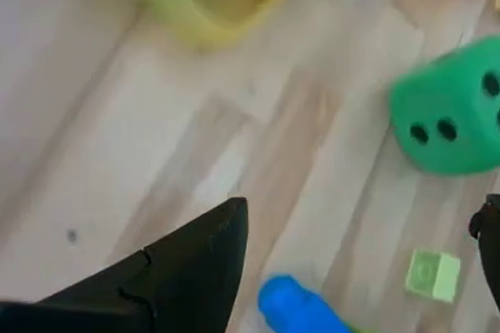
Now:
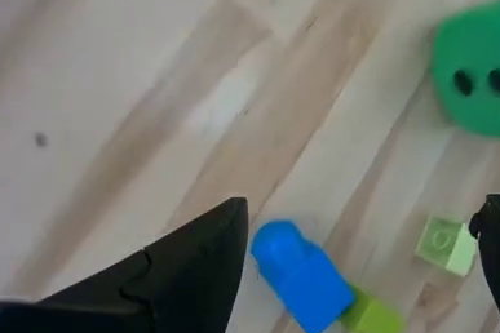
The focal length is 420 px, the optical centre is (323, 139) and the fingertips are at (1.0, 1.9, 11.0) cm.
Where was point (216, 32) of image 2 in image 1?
[208, 123]
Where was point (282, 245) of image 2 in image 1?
[284, 298]
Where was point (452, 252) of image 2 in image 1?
[435, 282]
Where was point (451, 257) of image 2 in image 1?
[435, 287]
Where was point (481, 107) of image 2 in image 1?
[437, 152]
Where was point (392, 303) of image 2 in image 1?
out of view
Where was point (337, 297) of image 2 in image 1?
out of view
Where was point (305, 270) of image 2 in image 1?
[307, 317]
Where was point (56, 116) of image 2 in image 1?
[83, 214]
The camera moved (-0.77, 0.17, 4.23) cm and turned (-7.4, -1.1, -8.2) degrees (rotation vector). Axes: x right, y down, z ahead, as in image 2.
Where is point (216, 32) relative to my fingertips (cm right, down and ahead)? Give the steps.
In image 1: (208, 123)
Lens distortion: small
Without the rotation = (208, 123) rotated by (7.4, 1.1, 8.2) degrees = (222, 53)
Parallax in y = 53 - 32 = 21 px
Pixels from centre = 53 - 139 = -86 px
Depth = (focal length * move down - pixels from centre * move ahead) / parallax = (420 * 0.17 - (-86) * 4.23) / 21 = (71.4 - (-363.78)) / 21 = 435.18 / 21 = 20.7 cm
Right of the camera = (x - centre x) * depth / focal length = (216 - 323) * 20.7 / 420 = -5.3 cm
Down from the camera = (y - centre y) * depth / focal length = (32 - 139) * 20.7 / 420 = -5.3 cm
From the fingertips = (right, down, depth) - fingertips = (-5.3, -5.3, 20.7) - (1.0, 1.9, 11.0) = (-6.3, -7.2, 9.7) cm
Between the fingers? no
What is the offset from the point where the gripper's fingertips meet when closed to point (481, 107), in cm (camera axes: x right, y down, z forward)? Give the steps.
In image 1: (437, 152)
Lens distortion: small
Without the rotation = (437, 152) rotated by (7.4, 1.1, 8.2) degrees = (447, 115)
Parallax in x = 447 - 481 = -34 px
Pixels from centre = 447 - 323 = 124 px
Depth = (focal length * move right - pixels from centre * move ahead) / parallax = (420 * (-0.77) - 124 * 4.23) / (-34) = (-323.4 - 524.52) / (-34) = -847.92 / (-34) = 24.9 cm
Right of the camera = (x - centre x) * depth / focal length = (481 - 323) * 24.9 / 420 = 9.4 cm
Down from the camera = (y - centre y) * depth / focal length = (107 - 139) * 24.9 / 420 = -1.9 cm
From the fingertips = (right, down, depth) - fingertips = (9.4, -1.9, 24.9) - (1.0, 1.9, 11.0) = (8.4, -3.8, 13.9) cm
Between the fingers? no
